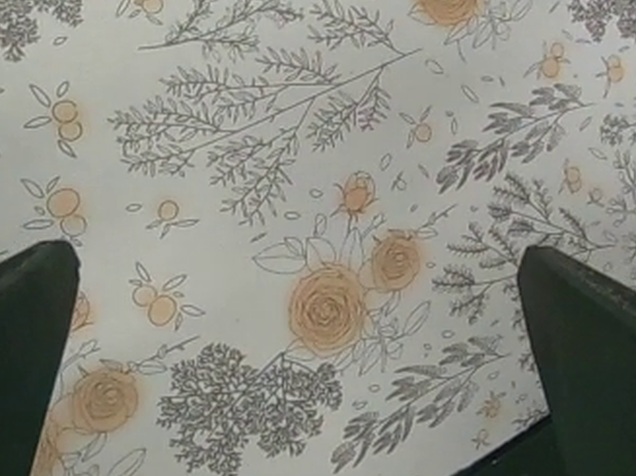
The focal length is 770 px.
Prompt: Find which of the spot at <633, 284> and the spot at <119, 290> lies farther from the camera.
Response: the spot at <633, 284>

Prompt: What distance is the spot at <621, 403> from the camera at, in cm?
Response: 10.8 centimetres

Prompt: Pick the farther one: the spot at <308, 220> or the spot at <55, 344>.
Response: the spot at <308, 220>

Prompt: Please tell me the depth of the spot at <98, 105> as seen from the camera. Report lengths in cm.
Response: 30.7 centimetres

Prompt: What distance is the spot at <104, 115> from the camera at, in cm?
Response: 30.8 centimetres

